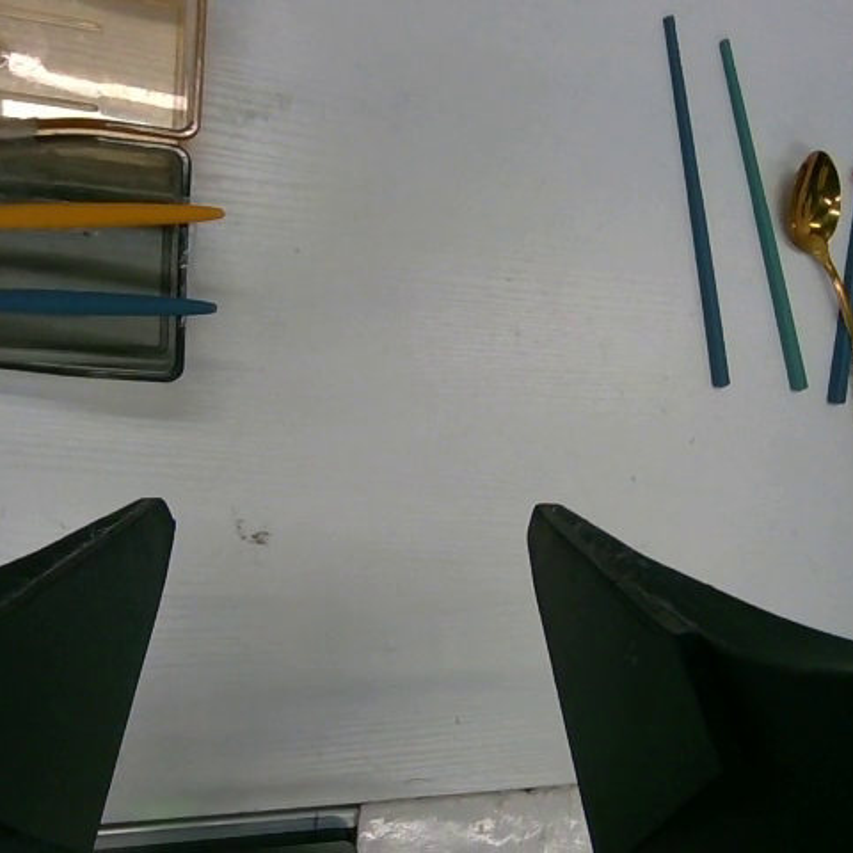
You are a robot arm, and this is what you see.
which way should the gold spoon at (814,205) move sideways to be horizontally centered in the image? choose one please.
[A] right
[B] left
B
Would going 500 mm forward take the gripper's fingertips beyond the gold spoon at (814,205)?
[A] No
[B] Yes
B
